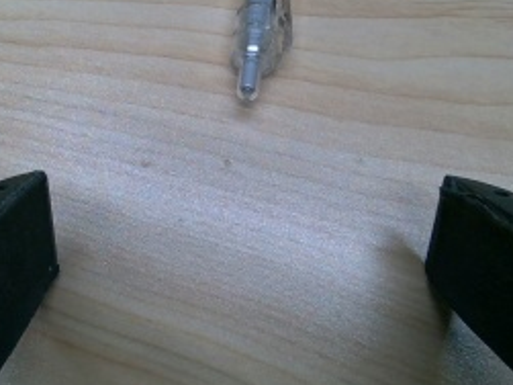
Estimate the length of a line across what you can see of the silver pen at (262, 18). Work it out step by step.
Actual span ≈ 1.5 cm
Edge pixels: (237, 15), (290, 23)
Apparent span = √((290 - 237)² + (23 - 15)²) = 54 px
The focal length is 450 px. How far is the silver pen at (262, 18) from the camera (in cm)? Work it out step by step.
Depth = focal length × actual span / apparent span = 450 × 1.5 / 54 = 12.5 cm
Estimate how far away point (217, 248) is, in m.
0.101
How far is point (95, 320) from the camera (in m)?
0.094
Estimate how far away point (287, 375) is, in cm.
8.9
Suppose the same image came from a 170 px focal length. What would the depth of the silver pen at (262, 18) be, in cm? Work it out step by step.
Depth = focal length × actual span / apparent span = 170 × 1.5 / 54 = 4.7 cm
